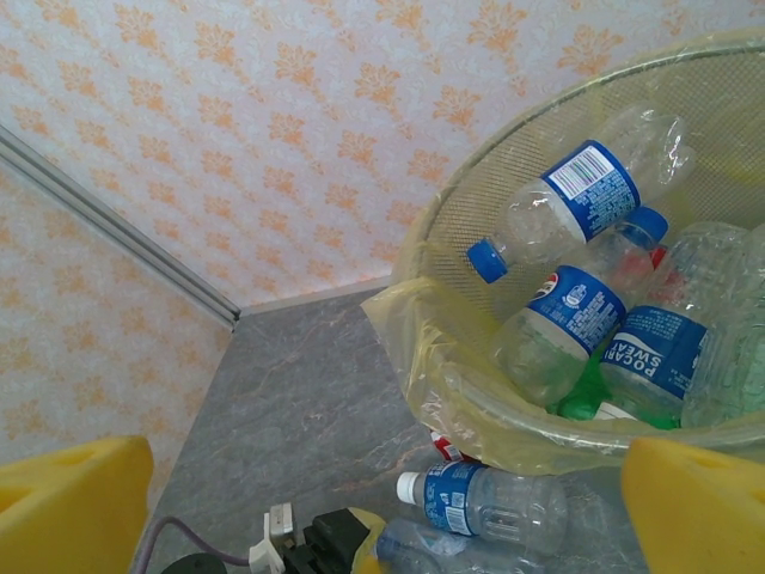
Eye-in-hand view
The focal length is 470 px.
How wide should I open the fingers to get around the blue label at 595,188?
Roughly 41 mm.
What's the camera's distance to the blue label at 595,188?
Roughly 296 mm.
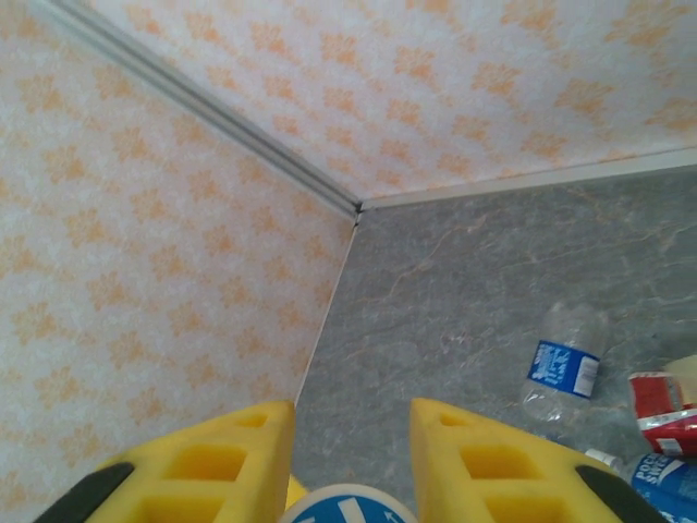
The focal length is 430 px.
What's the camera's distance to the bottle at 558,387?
Roughly 391 mm.
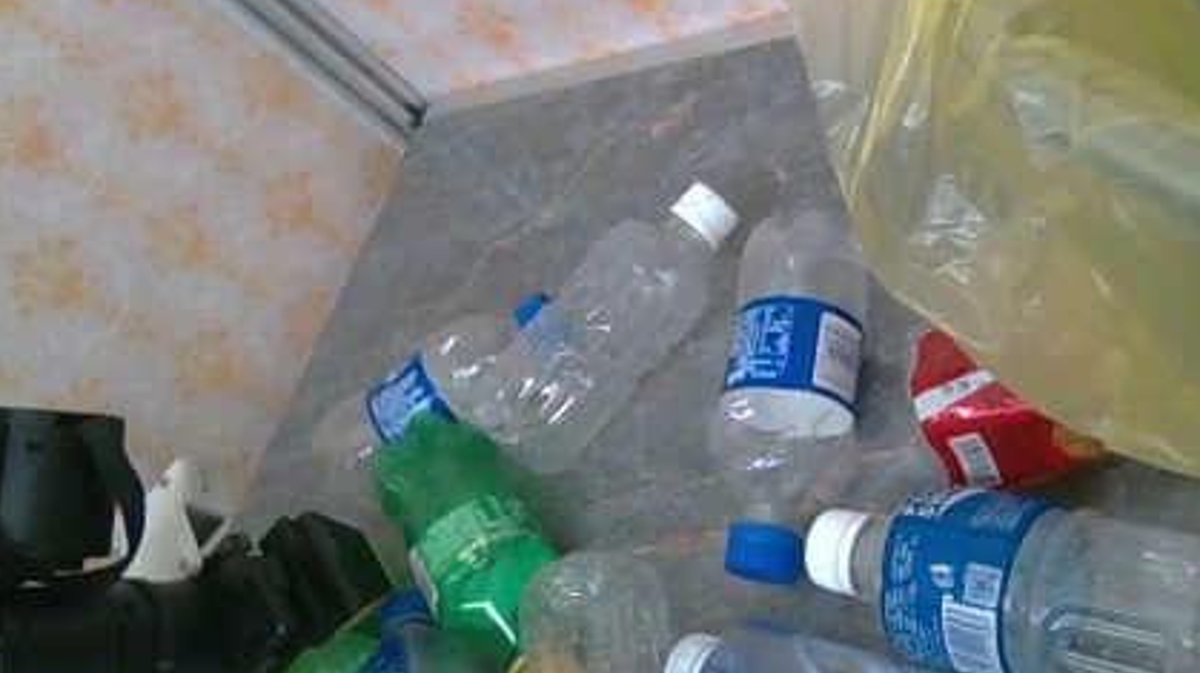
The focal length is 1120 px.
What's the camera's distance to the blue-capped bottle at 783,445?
Roughly 450 mm.
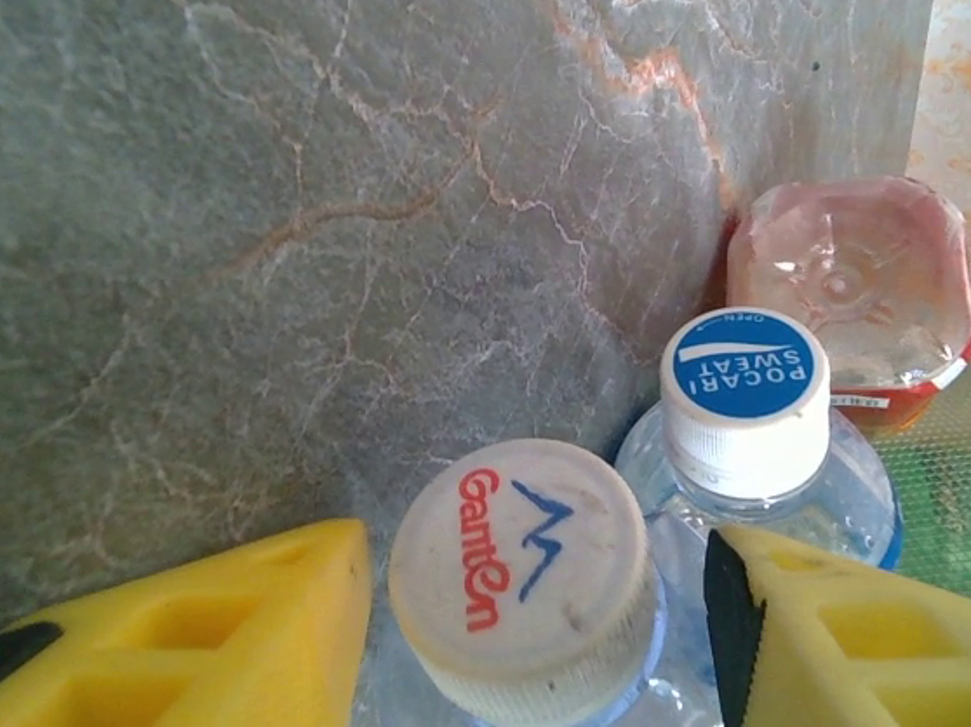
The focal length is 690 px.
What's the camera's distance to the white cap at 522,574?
Roughly 77 mm.
